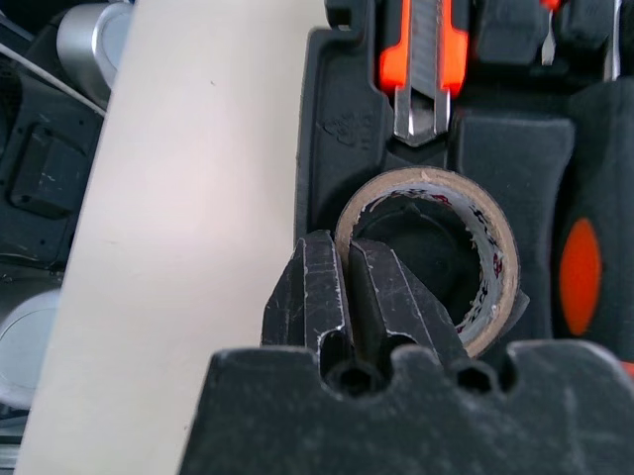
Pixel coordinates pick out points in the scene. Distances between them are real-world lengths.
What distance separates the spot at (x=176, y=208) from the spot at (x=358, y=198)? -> 77 mm
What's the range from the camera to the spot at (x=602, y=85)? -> 120 mm
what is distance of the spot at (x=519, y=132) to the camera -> 119 mm
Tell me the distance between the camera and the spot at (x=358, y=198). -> 105 mm
